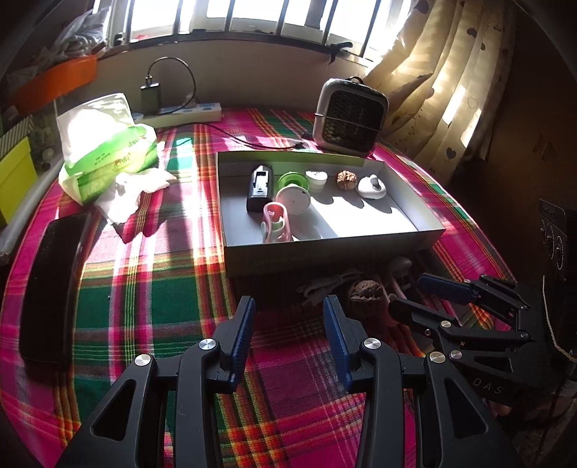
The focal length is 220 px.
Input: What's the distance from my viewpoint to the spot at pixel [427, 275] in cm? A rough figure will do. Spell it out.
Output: Seventeen centimetres.
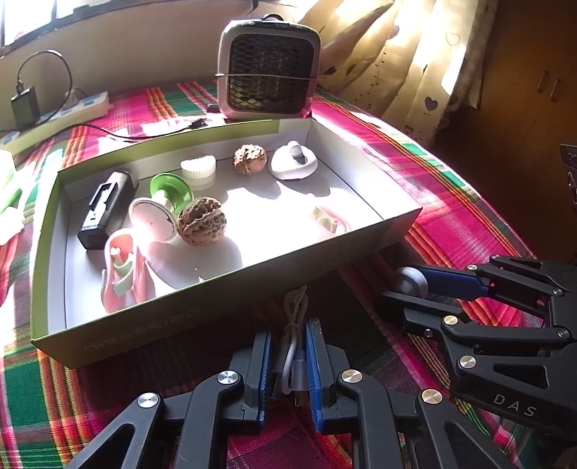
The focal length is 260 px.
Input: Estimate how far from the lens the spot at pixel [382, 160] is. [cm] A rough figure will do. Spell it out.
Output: Twenty-nine centimetres.
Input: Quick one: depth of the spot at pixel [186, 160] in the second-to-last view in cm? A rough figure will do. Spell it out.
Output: Twenty-seven centimetres.
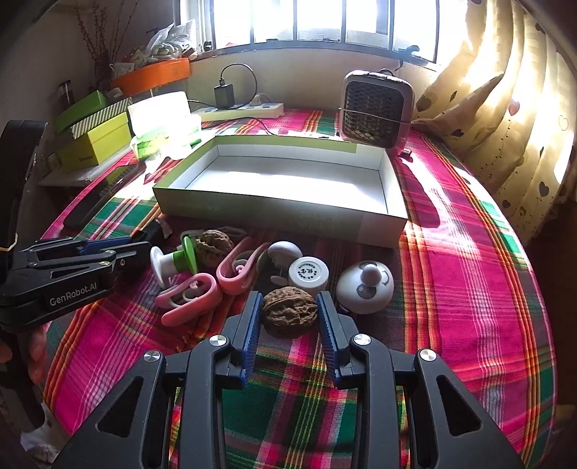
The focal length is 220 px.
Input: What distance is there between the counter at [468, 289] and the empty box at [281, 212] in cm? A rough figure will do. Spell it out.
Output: Eighteen centimetres.
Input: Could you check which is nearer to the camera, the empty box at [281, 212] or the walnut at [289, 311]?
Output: The walnut.
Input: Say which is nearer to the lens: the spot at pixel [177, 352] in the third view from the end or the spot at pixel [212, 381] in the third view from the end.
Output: The spot at pixel [212, 381] in the third view from the end.
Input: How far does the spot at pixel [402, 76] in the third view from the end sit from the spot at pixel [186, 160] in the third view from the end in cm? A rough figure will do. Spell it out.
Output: Sixty-seven centimetres.
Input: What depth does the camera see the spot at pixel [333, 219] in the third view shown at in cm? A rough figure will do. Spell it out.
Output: Seventeen centimetres.
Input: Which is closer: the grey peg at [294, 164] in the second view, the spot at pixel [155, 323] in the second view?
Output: The spot at pixel [155, 323] in the second view.
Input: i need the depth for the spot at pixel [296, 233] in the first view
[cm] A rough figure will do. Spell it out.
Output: Twenty-one centimetres.
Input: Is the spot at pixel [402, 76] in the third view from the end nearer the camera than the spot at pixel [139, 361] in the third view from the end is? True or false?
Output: False.
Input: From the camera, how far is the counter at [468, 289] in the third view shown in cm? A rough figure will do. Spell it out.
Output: Fourteen centimetres.
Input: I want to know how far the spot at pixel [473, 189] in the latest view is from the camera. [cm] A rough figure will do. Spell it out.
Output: Twenty-six centimetres.
